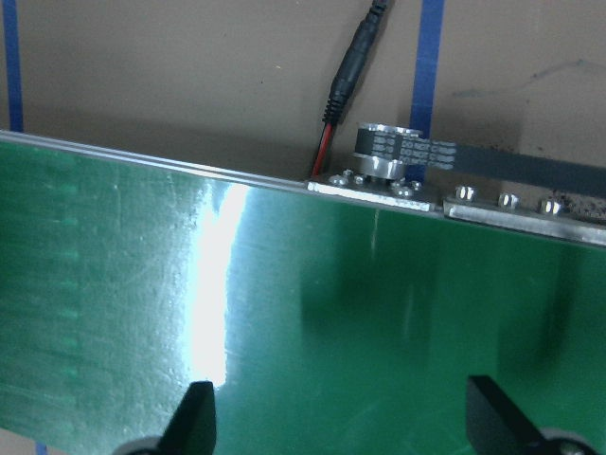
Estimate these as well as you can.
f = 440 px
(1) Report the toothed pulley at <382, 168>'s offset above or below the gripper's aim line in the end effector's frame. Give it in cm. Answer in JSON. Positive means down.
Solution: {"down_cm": -8.1}
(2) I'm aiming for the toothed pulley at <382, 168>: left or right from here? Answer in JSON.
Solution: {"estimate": "right"}
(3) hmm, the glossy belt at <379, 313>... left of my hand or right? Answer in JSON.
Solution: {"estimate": "right"}
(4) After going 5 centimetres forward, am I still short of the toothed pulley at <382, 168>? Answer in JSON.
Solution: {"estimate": false}
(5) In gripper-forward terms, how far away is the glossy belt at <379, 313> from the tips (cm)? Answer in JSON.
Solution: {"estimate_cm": 0.8}
